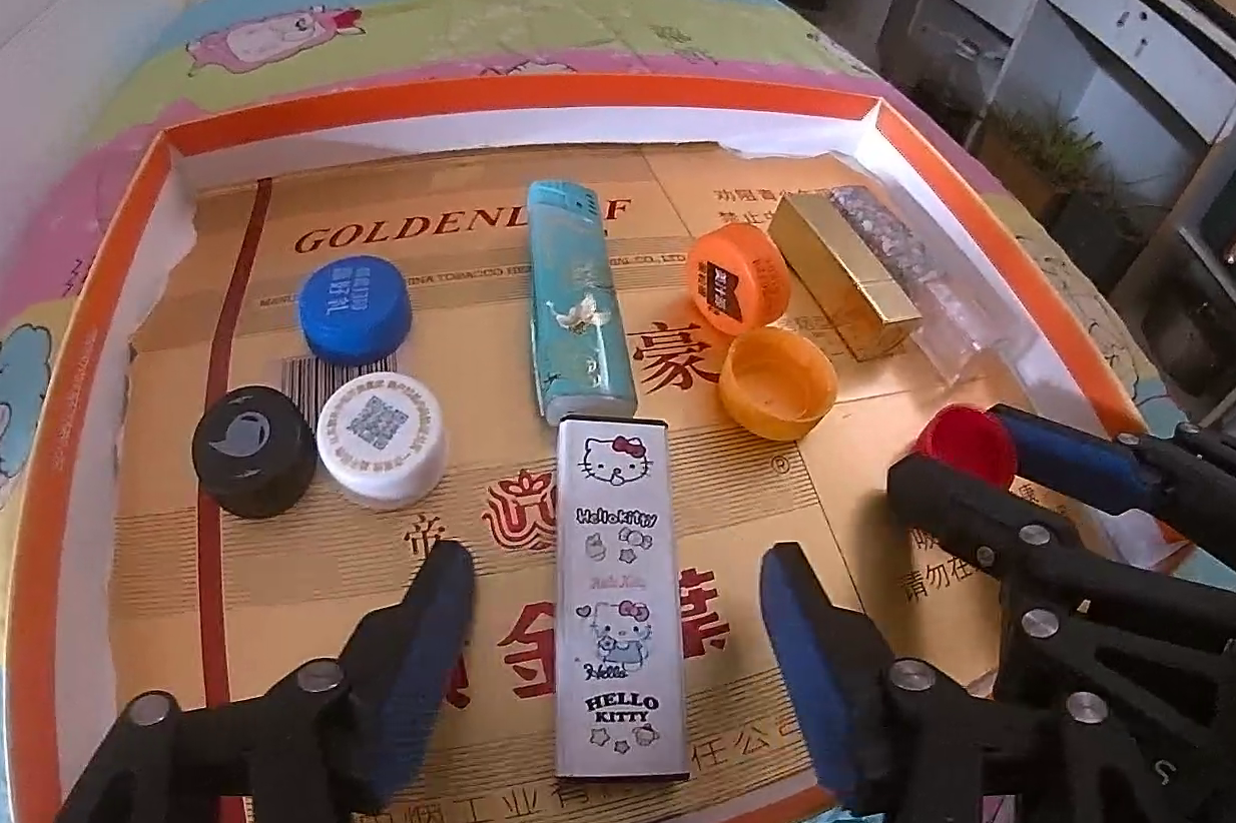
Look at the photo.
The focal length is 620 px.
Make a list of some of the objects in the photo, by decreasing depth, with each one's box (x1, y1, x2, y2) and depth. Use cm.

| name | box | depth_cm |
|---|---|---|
| gold box | [768, 194, 920, 360] | 17.1 |
| orange bottle cap | [718, 327, 837, 442] | 15.9 |
| orange bottle cap | [686, 224, 790, 335] | 15.8 |
| teal lighter | [527, 180, 637, 426] | 14.5 |
| blue bottle cap | [297, 256, 412, 365] | 14.4 |
| white bottle cap | [317, 372, 448, 509] | 12.5 |
| black bottle cap | [192, 385, 317, 519] | 11.7 |
| white Hello Kitty box | [555, 417, 689, 779] | 10.5 |

